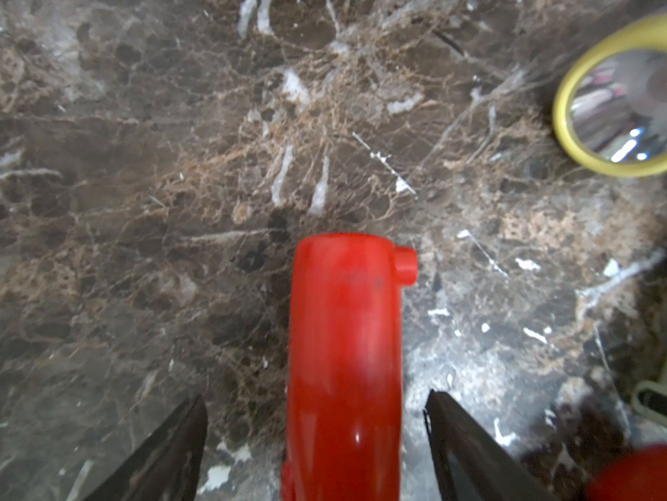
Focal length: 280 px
* **lens-to-plain red flashlight at (345, 338) distance:** 8 cm
* **more remote of pixel (461, 156) and pixel (137, 470):** pixel (461, 156)
* **pixel (259, 94) z-depth:** 11 cm
* **camera range to pixel (289, 167):** 11 cm
* **3D distance between the plain red flashlight at (345, 338) and pixel (64, 315):** 11 cm
